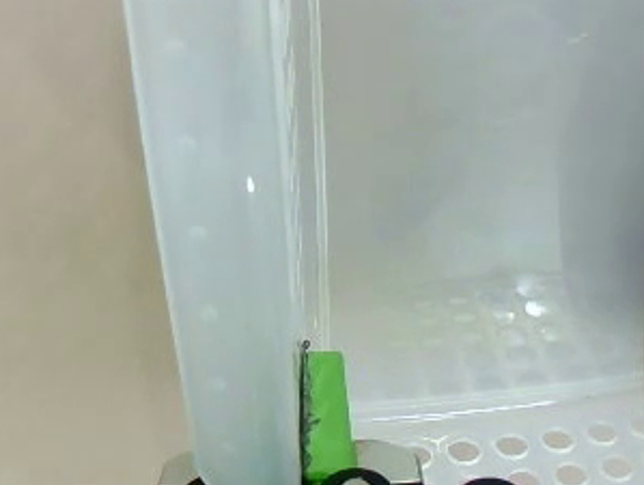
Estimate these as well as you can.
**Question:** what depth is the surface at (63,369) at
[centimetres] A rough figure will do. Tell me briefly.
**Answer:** About 22 centimeters from the camera.

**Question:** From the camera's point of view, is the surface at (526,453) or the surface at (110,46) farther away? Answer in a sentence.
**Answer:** The surface at (526,453) is farther.

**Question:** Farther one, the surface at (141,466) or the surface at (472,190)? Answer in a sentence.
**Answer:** My answer is the surface at (141,466).

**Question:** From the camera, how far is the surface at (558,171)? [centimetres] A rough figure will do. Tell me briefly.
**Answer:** Somewhere near 19 centimeters.

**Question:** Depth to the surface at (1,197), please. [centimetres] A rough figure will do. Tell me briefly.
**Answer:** Roughly 20 centimeters.

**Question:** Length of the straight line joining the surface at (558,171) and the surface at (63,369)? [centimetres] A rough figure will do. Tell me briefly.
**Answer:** 15 centimeters

